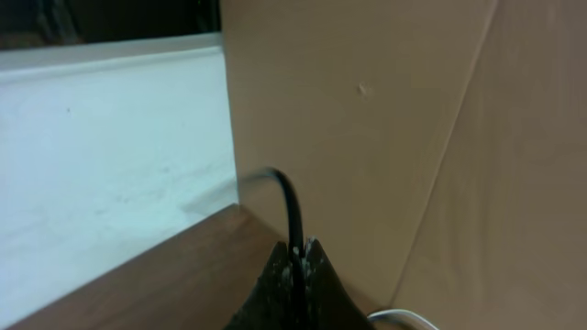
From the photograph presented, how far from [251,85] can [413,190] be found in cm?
32.7

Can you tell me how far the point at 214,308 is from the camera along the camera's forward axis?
0.507 m

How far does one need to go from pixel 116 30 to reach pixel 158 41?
0.355 ft

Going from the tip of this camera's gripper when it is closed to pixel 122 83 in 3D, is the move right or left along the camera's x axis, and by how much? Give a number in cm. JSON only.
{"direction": "left", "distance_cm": 24.8}

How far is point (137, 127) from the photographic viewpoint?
1.566 ft

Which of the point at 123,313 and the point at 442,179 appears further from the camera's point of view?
the point at 123,313

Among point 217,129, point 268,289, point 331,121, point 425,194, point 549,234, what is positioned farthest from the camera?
point 217,129

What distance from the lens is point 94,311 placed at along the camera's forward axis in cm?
48.9

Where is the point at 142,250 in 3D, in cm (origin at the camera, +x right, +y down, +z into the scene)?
(-29.3, 17.2, 58.4)

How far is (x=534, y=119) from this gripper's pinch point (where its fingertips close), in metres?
0.312

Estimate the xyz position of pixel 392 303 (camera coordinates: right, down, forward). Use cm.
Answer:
(17.5, 24.2, 51.1)

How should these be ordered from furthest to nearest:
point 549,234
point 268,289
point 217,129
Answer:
1. point 217,129
2. point 549,234
3. point 268,289

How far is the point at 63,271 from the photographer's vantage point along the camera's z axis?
0.483 metres

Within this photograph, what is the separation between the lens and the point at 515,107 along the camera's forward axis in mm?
292

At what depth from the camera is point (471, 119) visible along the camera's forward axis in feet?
1.058

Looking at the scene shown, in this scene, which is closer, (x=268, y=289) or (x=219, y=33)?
(x=268, y=289)

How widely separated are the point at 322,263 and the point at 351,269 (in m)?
0.511

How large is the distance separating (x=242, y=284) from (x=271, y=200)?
0.584 ft

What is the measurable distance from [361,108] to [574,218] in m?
0.256

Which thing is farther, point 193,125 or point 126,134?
point 193,125

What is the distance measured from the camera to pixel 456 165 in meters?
0.352

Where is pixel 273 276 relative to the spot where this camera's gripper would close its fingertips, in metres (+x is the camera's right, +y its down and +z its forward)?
(-0.004, -0.008, -0.024)

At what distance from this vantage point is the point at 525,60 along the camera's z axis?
273 mm

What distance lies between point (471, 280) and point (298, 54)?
403 millimetres

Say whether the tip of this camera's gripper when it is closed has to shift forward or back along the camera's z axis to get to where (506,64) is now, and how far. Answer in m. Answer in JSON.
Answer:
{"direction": "forward", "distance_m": 0.189}

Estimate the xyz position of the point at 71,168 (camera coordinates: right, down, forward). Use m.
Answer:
(-0.321, 0.006, 0.430)

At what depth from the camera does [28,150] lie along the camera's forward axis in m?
0.385
